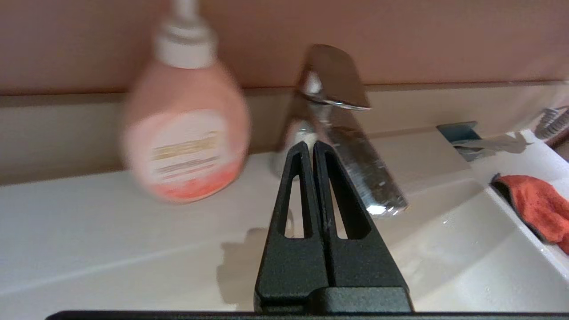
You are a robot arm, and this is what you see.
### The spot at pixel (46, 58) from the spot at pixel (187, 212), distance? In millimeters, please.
It's about 176 millimetres.

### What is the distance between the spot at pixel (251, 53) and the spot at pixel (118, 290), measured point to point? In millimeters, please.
That's roughly 259 millimetres.

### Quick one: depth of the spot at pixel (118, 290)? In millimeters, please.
It's roughly 270 millimetres from the lens.

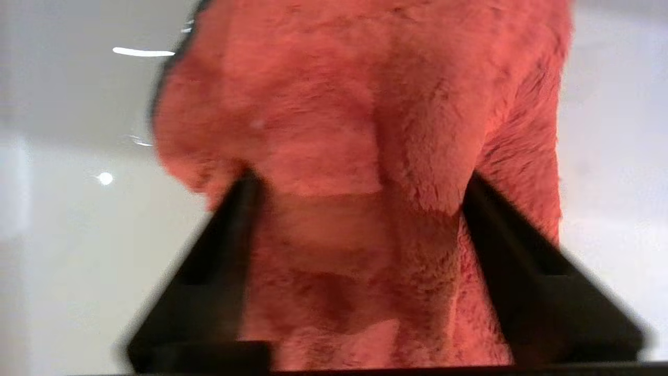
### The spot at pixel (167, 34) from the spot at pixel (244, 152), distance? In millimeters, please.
It's about 56 millimetres.

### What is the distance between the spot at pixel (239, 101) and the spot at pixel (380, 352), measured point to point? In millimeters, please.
That's roughly 96 millimetres.

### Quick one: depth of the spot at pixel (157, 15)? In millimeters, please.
It's roughly 118 millimetres from the lens.

